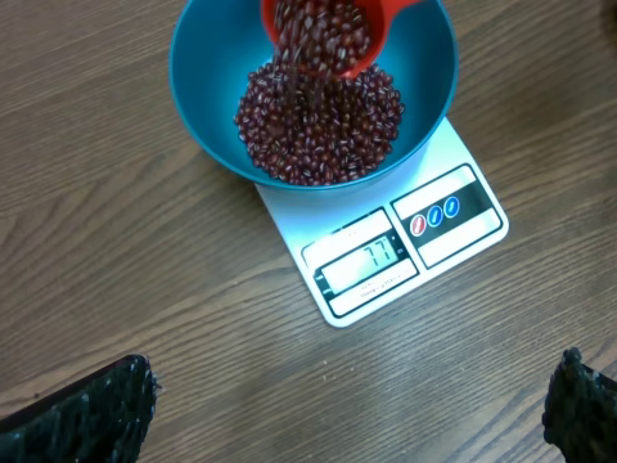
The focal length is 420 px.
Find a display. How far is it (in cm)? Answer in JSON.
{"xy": [372, 257], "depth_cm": 29.9}
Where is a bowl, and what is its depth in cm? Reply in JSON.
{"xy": [220, 46], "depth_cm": 27.8}
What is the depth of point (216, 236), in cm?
31.9
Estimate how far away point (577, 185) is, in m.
0.33
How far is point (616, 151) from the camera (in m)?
0.34
